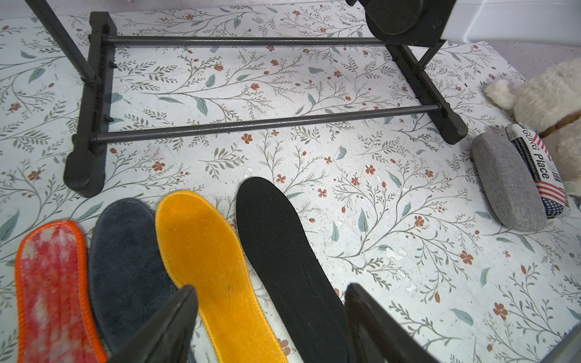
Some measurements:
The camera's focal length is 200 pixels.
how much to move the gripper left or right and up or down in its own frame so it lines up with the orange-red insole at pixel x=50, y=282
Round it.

The in-plane displacement from the gripper axis to the orange-red insole at pixel x=50, y=282 amounts to 22 cm left and 9 cm down.

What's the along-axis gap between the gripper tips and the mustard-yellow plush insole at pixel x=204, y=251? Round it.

About 11 cm, forward only.

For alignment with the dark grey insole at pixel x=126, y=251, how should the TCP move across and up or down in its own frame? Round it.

The in-plane displacement from the gripper axis to the dark grey insole at pixel x=126, y=251 amounts to 16 cm left and 7 cm down.

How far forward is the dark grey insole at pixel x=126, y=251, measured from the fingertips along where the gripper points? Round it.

Something like 10 cm.

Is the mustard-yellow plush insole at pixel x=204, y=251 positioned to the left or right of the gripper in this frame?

From what I can see, left.

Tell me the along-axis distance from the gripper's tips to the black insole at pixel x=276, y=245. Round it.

I'd say 12 cm.

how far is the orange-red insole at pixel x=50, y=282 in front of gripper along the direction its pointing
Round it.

7 cm along the approach axis.

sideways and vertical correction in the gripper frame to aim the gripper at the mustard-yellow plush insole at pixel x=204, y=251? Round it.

Move the gripper 8 cm left and 8 cm down.

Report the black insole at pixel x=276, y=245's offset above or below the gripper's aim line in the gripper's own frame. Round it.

The up/down offset of the black insole at pixel x=276, y=245 from the tool axis, in the gripper's own frame, is 9 cm down.

